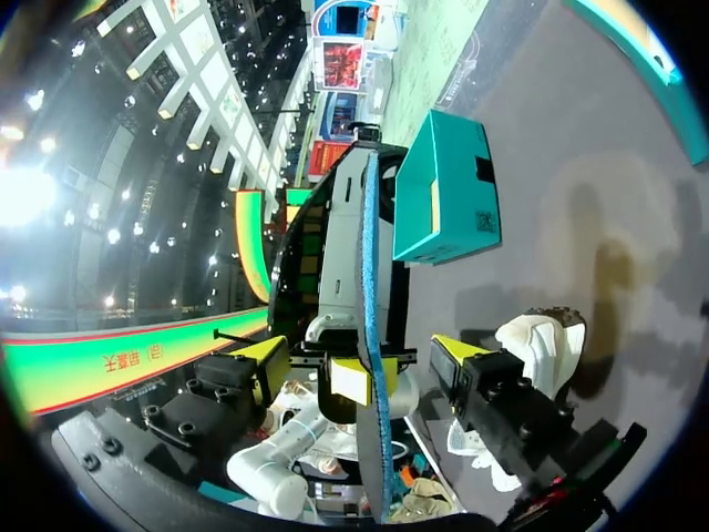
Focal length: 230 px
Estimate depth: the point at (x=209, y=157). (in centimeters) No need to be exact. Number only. 558
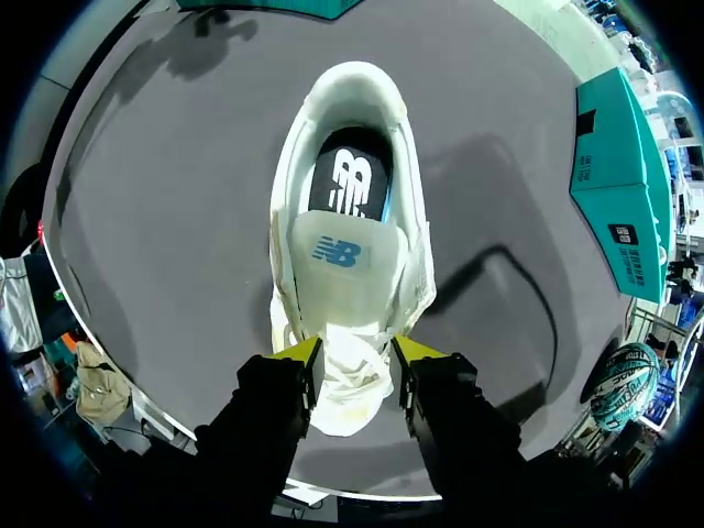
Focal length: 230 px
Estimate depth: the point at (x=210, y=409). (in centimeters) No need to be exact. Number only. 21
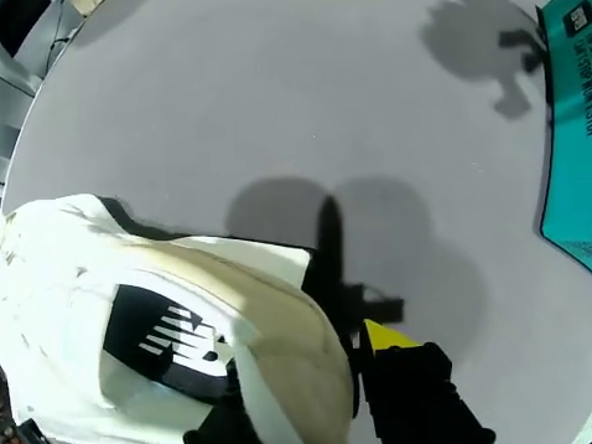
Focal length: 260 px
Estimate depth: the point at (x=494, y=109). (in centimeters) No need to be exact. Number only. 15
